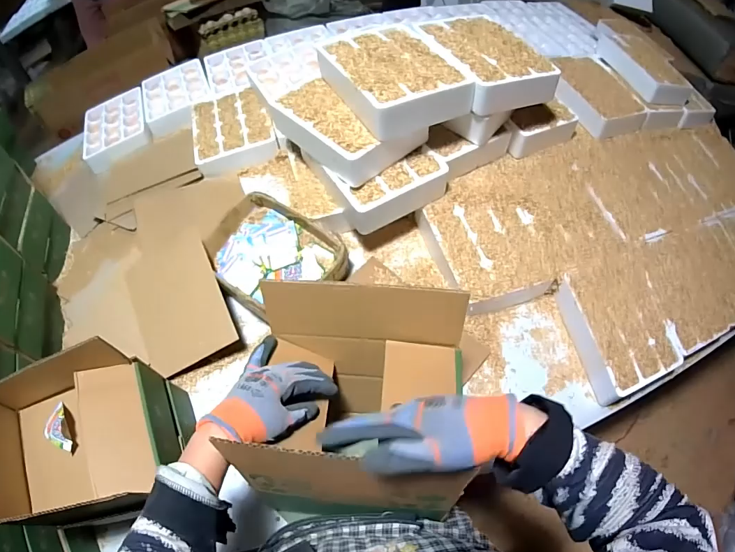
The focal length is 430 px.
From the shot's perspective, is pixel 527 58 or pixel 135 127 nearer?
pixel 527 58

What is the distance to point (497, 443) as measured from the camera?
0.31 metres

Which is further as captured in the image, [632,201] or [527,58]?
[632,201]

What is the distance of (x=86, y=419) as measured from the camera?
442 mm

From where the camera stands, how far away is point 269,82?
89.7 cm

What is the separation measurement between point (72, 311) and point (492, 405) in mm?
813

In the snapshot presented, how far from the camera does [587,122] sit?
85.2 cm

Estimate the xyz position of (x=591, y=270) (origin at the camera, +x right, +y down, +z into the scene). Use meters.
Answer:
(0.411, -0.019, 0.710)

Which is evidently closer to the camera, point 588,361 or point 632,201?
point 588,361

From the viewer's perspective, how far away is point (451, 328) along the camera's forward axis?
513 mm

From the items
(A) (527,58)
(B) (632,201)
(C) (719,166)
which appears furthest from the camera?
(C) (719,166)

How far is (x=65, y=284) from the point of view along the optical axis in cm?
75.2

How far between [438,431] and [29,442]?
58.8 cm

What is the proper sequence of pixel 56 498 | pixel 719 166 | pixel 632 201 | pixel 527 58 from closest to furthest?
1. pixel 56 498
2. pixel 527 58
3. pixel 632 201
4. pixel 719 166

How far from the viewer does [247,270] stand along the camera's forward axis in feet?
2.44

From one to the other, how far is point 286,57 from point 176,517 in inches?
39.09

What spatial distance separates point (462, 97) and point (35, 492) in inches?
35.12

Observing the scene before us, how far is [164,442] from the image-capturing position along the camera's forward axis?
19.17 inches

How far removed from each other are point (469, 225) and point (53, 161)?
115.7cm

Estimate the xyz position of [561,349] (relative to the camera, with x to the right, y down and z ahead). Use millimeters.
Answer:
(355, 125, 717)

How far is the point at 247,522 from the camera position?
57.9 centimetres

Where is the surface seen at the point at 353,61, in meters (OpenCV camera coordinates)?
(-0.017, -0.365, 0.664)

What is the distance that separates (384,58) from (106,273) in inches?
26.00
